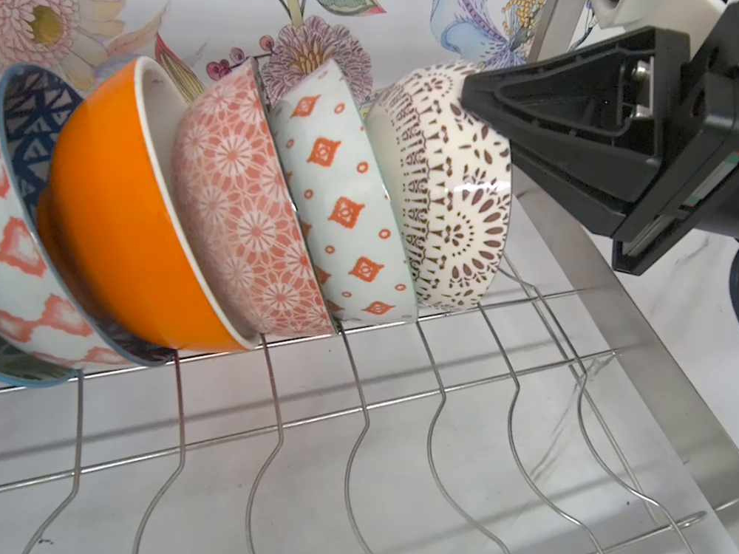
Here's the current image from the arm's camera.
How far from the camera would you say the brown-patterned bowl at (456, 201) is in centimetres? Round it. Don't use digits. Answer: twenty centimetres
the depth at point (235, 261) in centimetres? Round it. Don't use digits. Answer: nineteen centimetres
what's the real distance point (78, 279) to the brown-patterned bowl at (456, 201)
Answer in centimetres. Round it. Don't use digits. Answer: fourteen centimetres
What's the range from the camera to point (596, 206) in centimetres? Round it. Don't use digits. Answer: twenty centimetres
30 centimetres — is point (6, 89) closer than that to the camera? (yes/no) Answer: yes
